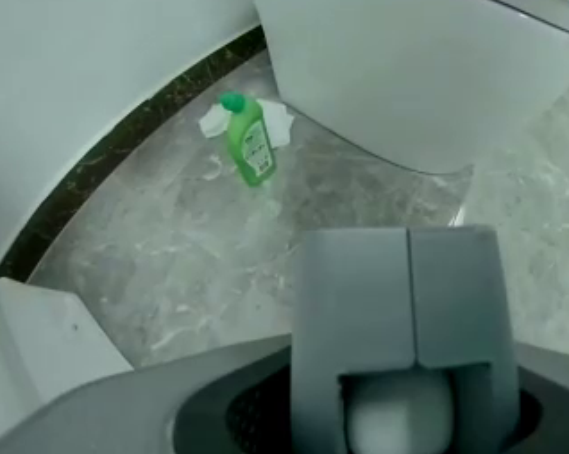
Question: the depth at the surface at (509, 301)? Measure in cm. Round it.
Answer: 43 cm

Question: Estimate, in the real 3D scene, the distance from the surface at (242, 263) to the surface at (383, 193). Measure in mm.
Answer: 341 mm

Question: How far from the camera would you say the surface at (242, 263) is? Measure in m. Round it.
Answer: 0.57 m

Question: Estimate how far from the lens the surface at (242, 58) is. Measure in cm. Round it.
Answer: 84 cm

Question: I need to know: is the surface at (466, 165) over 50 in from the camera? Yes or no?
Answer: No

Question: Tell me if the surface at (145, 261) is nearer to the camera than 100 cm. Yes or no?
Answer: Yes

